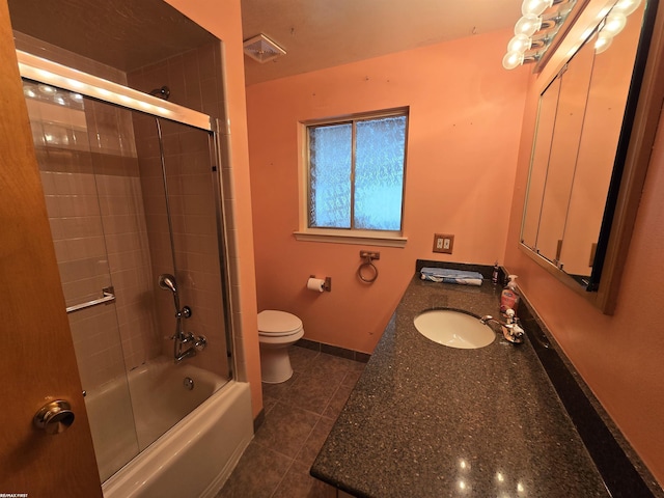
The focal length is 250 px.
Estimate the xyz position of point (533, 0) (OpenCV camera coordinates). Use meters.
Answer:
(0.79, -0.98, 0.99)

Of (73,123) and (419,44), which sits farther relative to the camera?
(419,44)

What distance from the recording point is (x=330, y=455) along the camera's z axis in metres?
0.55

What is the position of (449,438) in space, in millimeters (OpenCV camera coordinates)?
(280, 450, 596)

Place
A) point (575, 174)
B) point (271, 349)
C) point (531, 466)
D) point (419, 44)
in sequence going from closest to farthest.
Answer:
point (531, 466)
point (575, 174)
point (419, 44)
point (271, 349)

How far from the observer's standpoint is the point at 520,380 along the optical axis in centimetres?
78

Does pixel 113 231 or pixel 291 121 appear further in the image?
pixel 291 121

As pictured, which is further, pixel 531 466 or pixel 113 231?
pixel 113 231

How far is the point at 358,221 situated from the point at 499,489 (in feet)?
5.88

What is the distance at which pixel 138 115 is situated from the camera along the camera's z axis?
1.47 m

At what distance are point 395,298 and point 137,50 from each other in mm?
2169

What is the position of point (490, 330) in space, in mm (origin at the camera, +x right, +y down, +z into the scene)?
(714, 368, 1132)

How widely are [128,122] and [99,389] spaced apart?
1.58 m

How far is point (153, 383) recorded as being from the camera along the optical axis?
5.22ft

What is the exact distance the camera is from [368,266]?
2.04m

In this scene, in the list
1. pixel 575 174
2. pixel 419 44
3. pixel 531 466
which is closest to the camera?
pixel 531 466

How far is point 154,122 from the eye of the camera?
55.5 inches

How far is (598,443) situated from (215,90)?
1738mm

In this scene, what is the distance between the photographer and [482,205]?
1.69 metres

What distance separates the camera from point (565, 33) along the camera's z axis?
986mm

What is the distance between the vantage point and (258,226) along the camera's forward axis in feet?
7.89

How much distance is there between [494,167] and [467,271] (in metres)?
0.71

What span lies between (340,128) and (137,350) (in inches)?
87.3
